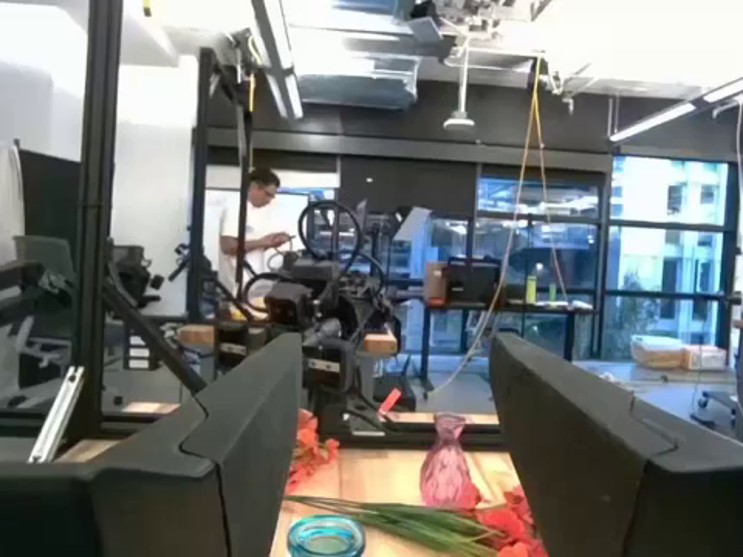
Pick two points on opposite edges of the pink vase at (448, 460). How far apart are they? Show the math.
Actual size ≈ 4.5 cm
Edges: (426, 457), (466, 463)
Apparent size = sqrt((466 - 426)^2 + (463 - 457)^2) = 40 px
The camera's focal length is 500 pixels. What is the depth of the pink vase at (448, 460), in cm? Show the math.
Distance = focal length * actual size / apparent size = 500 * 4.5 / 40 = 56.2 cm
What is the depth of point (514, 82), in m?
4.38
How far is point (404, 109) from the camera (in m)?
4.31
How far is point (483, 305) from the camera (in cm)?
394.9
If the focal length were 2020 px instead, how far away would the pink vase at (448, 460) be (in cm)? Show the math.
Distance = focal length * actual size / apparent size = 2020 * 4.5 / 40 = 227.2 cm
